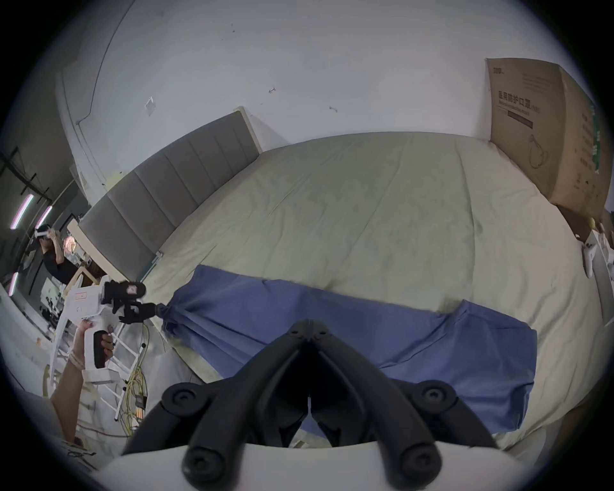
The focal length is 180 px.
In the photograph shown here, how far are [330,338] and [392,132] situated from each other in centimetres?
103.0

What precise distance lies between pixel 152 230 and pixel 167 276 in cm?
32.6

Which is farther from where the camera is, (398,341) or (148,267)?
(148,267)

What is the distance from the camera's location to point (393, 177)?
455 mm

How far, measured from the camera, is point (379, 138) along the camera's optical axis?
2.417 feet

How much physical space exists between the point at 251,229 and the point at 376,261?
1.067 feet

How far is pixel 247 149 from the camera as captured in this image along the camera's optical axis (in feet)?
3.41

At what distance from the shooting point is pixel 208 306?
30.5 cm

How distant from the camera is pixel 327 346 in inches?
2.95

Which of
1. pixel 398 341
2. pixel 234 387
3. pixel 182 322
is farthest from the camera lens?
pixel 182 322

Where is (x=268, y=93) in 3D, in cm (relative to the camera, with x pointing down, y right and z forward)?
(-93.9, -23.8, 84.6)

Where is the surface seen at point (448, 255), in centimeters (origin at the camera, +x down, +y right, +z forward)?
(1.7, 24.3, 25.0)

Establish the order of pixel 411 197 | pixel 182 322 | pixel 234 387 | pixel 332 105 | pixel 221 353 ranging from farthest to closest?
pixel 332 105 → pixel 411 197 → pixel 182 322 → pixel 221 353 → pixel 234 387

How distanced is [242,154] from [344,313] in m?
1.12

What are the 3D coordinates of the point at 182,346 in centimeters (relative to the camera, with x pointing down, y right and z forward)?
(19.8, -24.4, 26.8)

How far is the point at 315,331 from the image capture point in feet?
0.30

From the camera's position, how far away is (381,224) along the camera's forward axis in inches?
13.65

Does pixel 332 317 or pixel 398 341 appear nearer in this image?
pixel 398 341

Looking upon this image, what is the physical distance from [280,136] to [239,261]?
101.8 centimetres

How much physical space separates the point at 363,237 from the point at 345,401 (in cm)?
30.8

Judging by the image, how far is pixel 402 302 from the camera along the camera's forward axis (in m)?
0.23

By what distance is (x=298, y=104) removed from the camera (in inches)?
34.00

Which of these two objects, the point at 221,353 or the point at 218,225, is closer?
the point at 221,353
